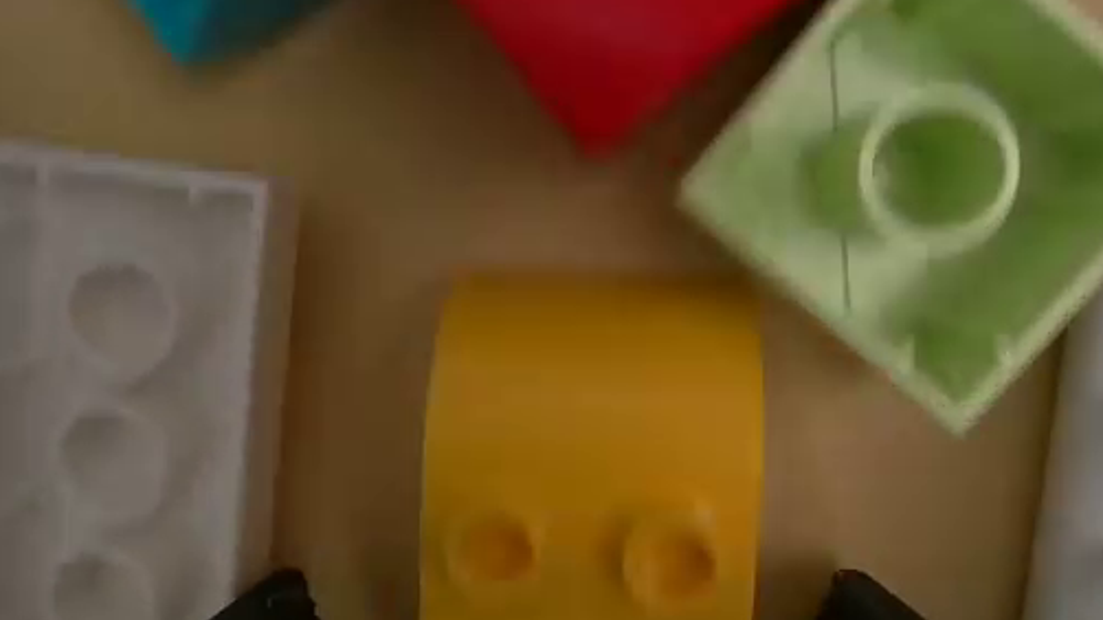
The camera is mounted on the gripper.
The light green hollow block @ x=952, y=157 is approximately 32 mm in width.
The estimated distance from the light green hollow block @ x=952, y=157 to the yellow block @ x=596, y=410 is 40 mm.
